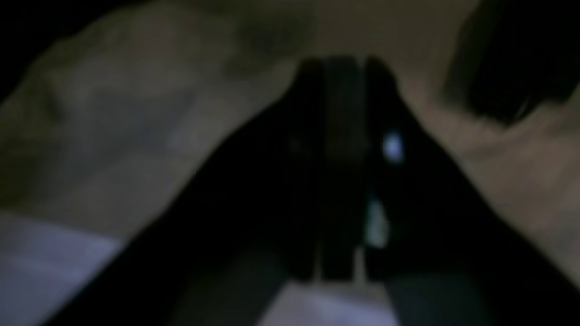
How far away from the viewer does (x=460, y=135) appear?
2.491ft

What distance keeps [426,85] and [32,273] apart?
2.427 feet

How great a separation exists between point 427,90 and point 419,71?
0.033m

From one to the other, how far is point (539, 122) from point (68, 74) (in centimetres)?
69.4

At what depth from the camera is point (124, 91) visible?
0.818 metres

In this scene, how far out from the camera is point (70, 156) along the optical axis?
3.054 ft

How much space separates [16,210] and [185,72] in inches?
20.45

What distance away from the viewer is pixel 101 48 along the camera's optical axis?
2.526ft

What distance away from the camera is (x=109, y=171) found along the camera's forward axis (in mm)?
940

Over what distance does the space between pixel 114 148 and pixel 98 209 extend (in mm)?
168

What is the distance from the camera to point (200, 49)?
0.741 meters

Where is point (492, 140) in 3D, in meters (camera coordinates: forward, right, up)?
(0.758, 0.299, 0.034)

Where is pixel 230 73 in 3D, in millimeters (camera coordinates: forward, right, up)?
(756, -83, 129)

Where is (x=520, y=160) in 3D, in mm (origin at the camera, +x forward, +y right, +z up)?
(773, 346, 5)

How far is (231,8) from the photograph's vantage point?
687mm

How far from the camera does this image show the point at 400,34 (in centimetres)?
66.4

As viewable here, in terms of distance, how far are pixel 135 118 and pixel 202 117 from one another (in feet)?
0.364

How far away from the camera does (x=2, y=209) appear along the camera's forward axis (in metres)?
1.060
